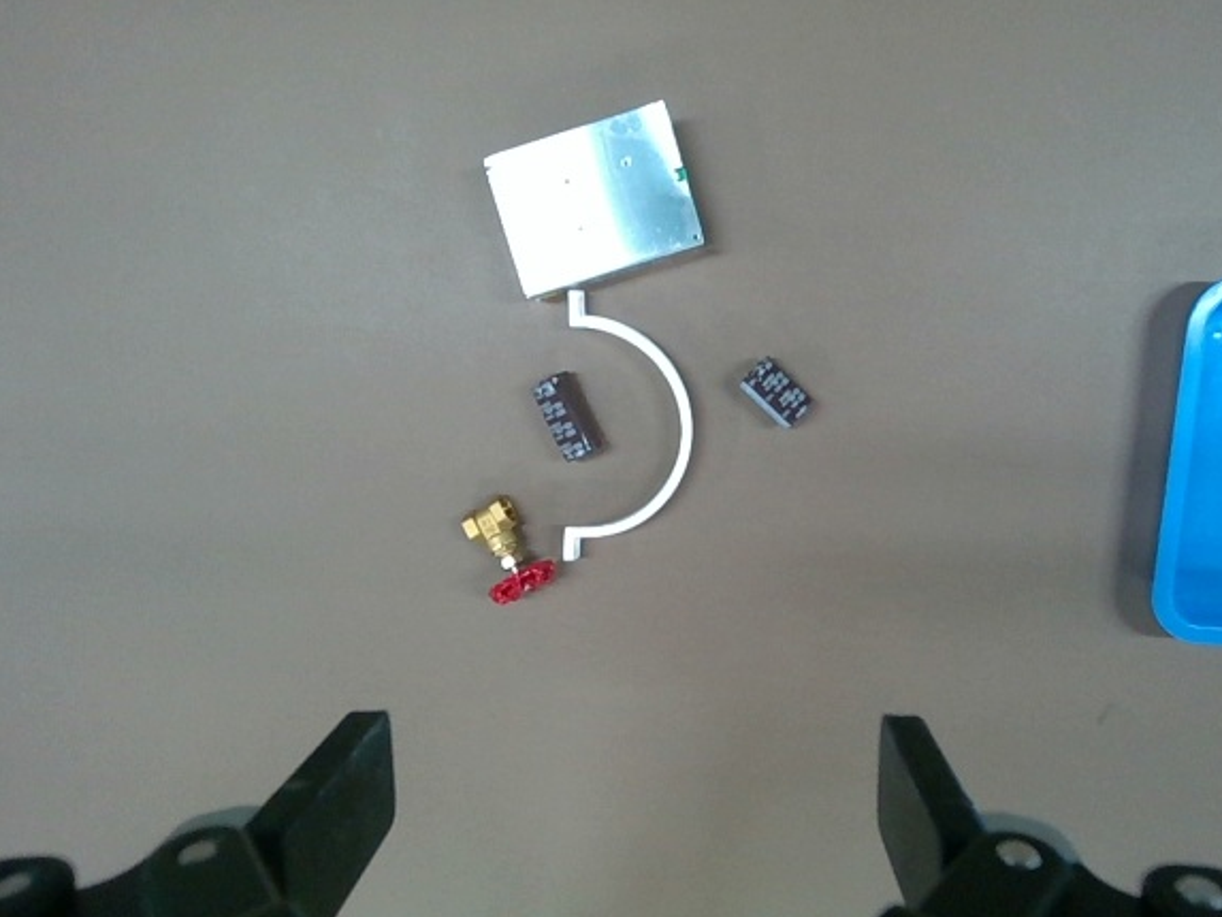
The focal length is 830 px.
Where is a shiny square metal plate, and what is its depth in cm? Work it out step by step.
Location: (591, 199)
Opposite edges: (506, 230), (685, 173)
Size in pixels = sqrt((685 - 506)^2 + (230 - 173)^2) = 188 px
Physical size: about 12.8 cm
Depth = focal length * physical size / size in pixels = 830 * 12.8 / 188 = 56.5 cm
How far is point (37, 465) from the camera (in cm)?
64.2
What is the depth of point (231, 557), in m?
0.65
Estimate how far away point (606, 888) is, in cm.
67.3
